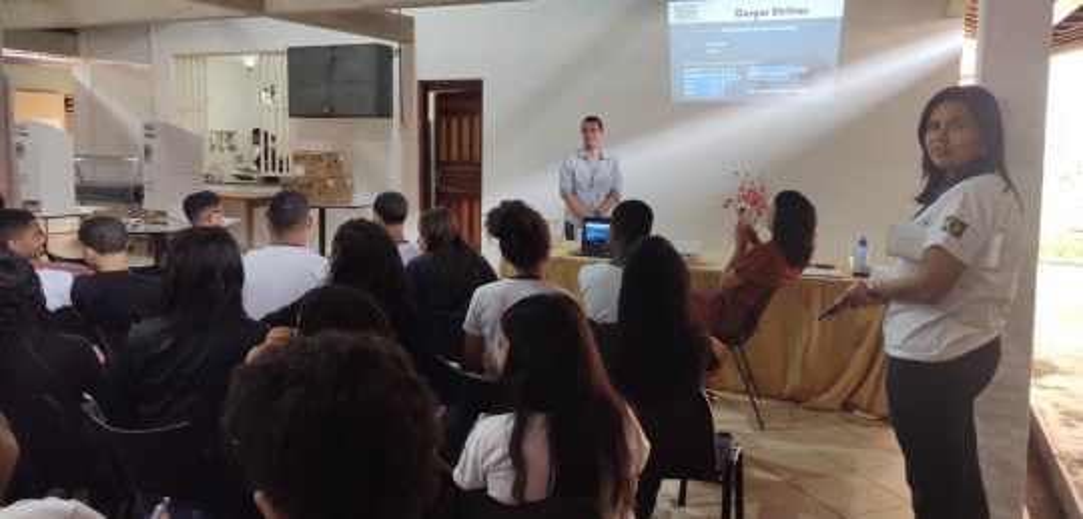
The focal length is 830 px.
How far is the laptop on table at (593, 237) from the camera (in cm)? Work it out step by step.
Edges: (594, 217), (594, 256)
Actual span ≈ 22.8 cm
Span in the image = 256 − 217 = 39 px
Distance from the camera = focal length × actual span ÷ span in the image = 830 × 22.8 ÷ 39 = 485.2 cm
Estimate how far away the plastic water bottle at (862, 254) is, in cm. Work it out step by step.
Edges: (860, 236), (862, 277)
Actual span ≈ 21.4 cm
Span in the image = √((862 − 860)² + (277 − 236)²) = 41 px
Distance from the camera = focal length × actual span ÷ span in the image = 830 × 21.4 ÷ 41 = 433.2 cm
